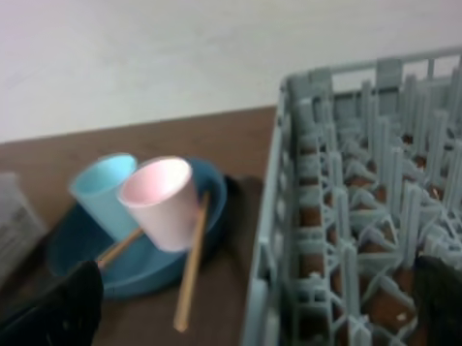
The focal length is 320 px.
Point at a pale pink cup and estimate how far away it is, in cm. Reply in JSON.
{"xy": [159, 201], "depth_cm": 29.5}
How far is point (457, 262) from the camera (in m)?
0.264
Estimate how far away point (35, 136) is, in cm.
77.1
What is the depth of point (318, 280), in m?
0.271
